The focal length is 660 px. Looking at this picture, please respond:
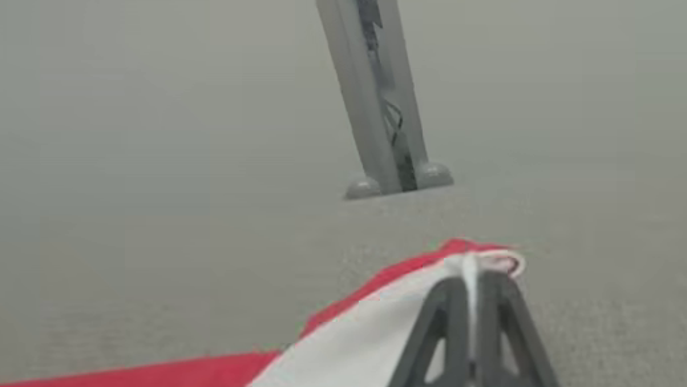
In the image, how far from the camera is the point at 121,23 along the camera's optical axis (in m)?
0.666

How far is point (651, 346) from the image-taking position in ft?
0.752

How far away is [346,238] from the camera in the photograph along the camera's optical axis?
358 mm

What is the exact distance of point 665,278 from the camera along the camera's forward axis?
26.1cm

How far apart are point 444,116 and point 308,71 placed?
0.463ft

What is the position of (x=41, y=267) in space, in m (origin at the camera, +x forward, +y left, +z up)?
(0.422, 0.176, -0.045)

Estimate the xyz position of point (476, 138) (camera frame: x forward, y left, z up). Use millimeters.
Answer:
(679, -138, 58)

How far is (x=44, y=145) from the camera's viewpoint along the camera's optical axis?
0.733 m

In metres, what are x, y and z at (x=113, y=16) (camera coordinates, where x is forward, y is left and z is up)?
(0.664, 0.208, 0.163)

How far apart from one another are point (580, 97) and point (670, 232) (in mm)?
377

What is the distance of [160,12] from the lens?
657 millimetres

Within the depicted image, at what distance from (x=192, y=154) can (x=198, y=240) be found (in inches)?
13.23

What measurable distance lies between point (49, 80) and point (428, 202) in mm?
477

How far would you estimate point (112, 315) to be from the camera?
1.120 feet

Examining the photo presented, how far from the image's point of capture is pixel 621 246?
0.953 ft

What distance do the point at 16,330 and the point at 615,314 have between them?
28.9 centimetres

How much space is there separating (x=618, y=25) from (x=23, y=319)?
535mm

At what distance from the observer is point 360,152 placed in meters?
0.701
